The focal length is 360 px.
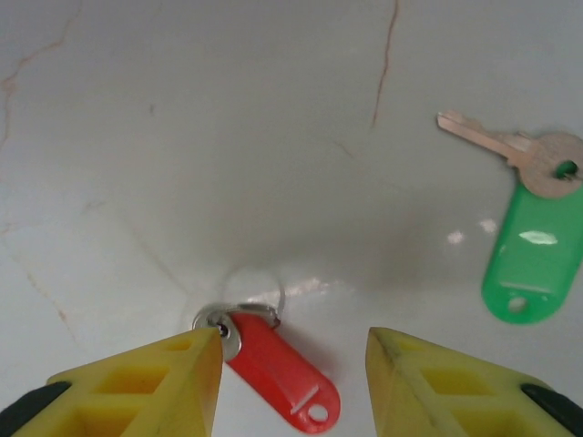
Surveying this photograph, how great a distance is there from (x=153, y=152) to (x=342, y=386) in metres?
0.097

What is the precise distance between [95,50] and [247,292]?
0.081 meters

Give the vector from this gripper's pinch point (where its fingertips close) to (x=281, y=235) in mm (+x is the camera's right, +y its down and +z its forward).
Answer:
(-4, -29, 12)

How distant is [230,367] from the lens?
0.118 m

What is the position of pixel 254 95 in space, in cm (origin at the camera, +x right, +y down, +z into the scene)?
(-0.9, -3.2, 9.4)

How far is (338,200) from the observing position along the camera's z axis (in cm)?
10.1

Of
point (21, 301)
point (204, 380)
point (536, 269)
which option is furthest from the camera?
point (21, 301)

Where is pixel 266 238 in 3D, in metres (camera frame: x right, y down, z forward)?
(-0.007, 0.006, 0.107)

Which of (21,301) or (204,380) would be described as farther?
(21,301)

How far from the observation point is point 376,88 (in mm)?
90

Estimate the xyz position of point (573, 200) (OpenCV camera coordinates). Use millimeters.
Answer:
(73, -5, 92)

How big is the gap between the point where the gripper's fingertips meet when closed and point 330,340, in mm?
26

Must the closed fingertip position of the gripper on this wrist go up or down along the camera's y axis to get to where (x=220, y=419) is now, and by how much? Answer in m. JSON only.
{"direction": "down", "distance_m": 0.041}

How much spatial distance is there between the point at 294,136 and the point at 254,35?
1.05 inches

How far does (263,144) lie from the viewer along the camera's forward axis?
0.321 feet

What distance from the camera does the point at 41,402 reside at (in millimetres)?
59

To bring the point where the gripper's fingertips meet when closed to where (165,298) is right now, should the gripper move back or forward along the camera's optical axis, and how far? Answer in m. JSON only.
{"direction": "forward", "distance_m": 0.024}

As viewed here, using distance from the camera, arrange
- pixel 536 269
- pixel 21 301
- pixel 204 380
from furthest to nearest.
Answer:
1. pixel 21 301
2. pixel 536 269
3. pixel 204 380

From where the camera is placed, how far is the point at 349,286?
0.358 feet

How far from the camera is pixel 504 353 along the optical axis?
11.1cm

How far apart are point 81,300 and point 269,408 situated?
76mm

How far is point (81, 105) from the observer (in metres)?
0.099

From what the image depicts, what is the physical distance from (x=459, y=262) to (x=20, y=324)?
0.150 m

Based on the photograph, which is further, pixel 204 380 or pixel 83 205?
pixel 83 205

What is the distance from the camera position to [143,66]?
3.72 inches

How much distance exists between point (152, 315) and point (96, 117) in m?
0.065
